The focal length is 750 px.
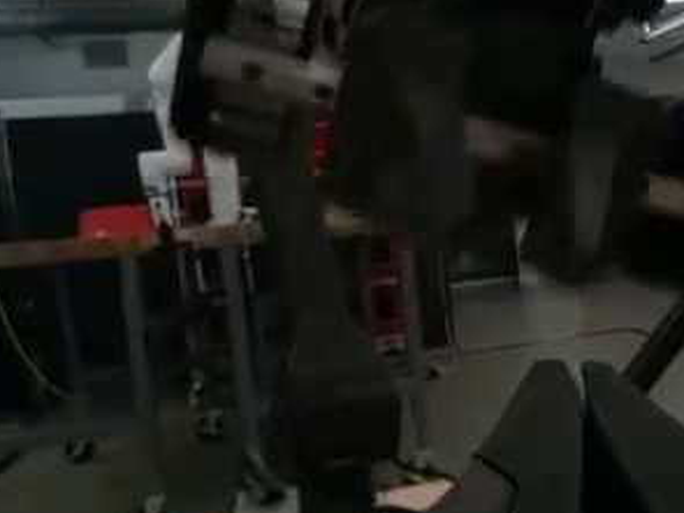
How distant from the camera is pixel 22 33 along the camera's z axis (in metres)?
4.911

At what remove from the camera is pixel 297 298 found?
0.540m

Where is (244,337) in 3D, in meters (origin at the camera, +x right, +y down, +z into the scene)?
(-0.315, 0.279, 2.689)

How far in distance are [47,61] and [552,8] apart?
5.127 metres

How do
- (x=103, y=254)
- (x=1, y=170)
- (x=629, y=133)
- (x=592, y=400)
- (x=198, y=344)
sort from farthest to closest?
(x=1, y=170), (x=198, y=344), (x=103, y=254), (x=629, y=133), (x=592, y=400)

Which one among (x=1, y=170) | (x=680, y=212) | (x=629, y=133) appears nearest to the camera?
(x=629, y=133)

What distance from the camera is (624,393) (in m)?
0.087

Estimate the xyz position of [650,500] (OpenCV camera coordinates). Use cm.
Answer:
(2.7, 2.2, 6.3)

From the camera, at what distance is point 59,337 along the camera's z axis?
353.9 cm

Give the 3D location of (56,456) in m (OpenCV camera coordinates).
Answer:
(-1.214, 0.877, 3.602)

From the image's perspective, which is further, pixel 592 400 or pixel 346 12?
pixel 346 12

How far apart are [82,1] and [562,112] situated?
4992 mm

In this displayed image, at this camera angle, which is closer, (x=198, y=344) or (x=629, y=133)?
(x=629, y=133)

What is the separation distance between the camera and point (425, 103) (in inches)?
7.96

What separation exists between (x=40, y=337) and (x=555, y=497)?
3.736 meters

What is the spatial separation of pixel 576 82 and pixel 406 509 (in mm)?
454

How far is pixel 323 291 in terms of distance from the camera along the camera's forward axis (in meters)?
0.548

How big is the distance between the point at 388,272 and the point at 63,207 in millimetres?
1981

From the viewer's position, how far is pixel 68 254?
2.584 meters

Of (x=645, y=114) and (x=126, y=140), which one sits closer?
(x=645, y=114)

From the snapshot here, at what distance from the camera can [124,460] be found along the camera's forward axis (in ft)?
11.068

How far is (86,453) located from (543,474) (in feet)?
12.379

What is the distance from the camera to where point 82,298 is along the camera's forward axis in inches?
135.64
